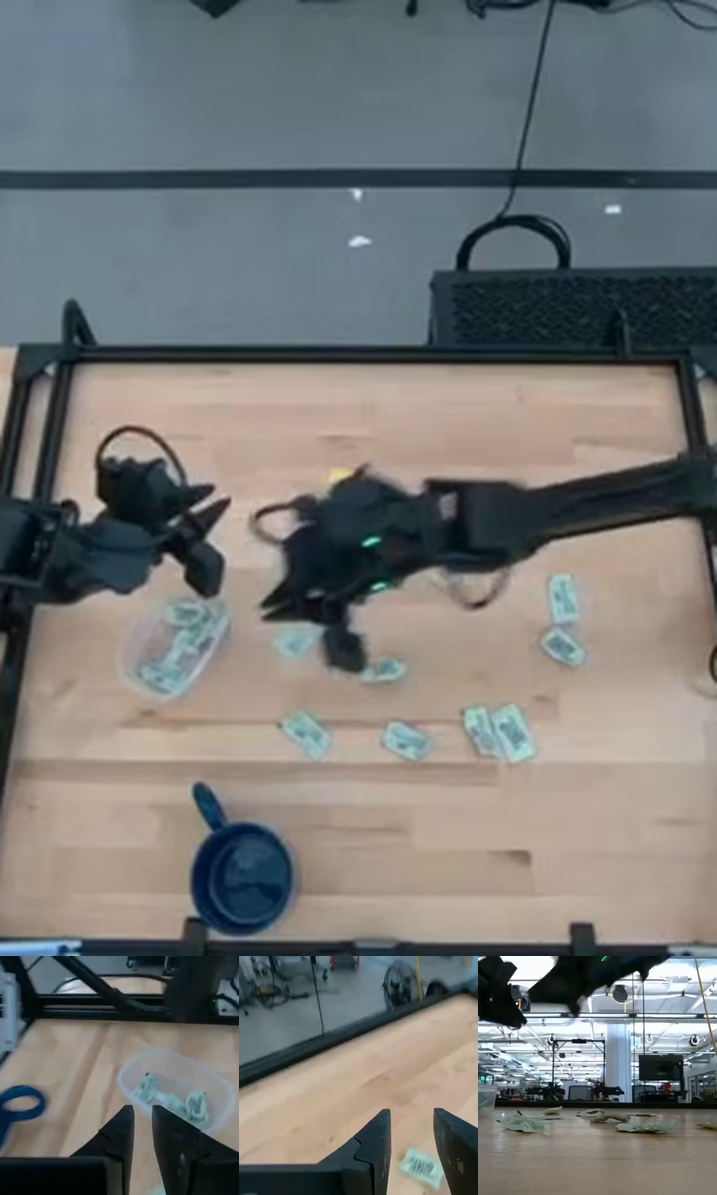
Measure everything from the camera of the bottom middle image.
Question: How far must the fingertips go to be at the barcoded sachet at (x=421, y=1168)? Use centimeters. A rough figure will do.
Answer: Approximately 20 cm.

